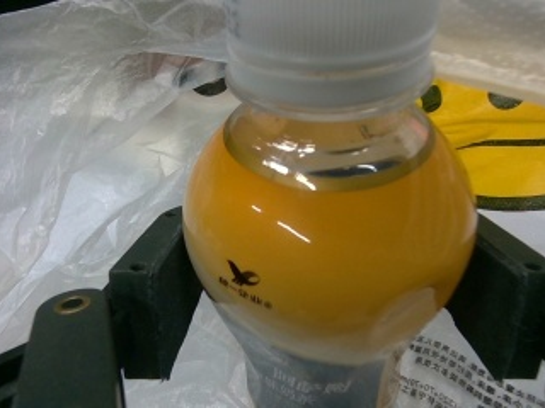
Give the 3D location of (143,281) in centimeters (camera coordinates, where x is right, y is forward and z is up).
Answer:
(-2.4, 7.0, -1.4)

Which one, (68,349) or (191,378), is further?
(191,378)

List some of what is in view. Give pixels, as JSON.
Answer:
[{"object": "bottle", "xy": [326, 237]}]

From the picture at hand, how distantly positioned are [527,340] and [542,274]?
0.048 ft

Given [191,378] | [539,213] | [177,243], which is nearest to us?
[177,243]

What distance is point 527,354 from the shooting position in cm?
7.1

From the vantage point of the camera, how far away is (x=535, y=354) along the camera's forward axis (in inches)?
2.80

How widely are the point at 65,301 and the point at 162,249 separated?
0.02 meters

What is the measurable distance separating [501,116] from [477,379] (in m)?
0.11

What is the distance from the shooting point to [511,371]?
0.07 meters

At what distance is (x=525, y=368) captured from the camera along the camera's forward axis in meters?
0.07

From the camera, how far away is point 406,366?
167mm

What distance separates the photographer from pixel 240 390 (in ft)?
0.54

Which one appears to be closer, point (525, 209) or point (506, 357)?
point (506, 357)

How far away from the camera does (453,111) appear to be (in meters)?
0.14

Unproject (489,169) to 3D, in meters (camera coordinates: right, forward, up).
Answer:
(0.088, 0.146, 0.014)

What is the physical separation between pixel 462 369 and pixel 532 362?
0.337 ft

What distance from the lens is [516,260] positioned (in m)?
0.07
